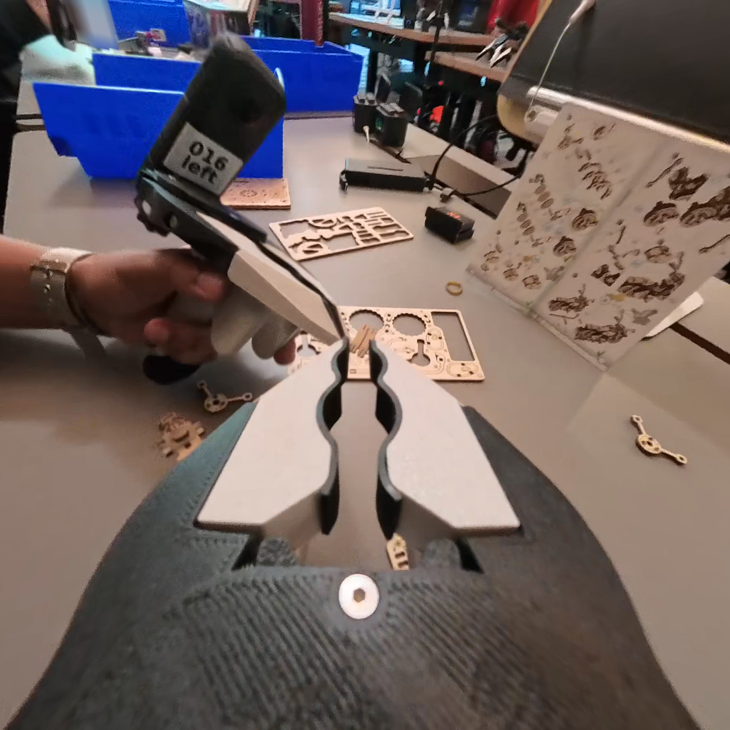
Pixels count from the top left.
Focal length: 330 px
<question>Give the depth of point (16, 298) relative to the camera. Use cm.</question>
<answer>21.8</answer>
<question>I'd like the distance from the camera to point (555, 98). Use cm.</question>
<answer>31.7</answer>
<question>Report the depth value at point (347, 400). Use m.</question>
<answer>0.254</answer>
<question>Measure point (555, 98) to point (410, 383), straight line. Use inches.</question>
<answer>14.7</answer>
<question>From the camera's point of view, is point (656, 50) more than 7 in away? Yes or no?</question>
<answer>Yes</answer>
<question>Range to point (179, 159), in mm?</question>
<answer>203</answer>
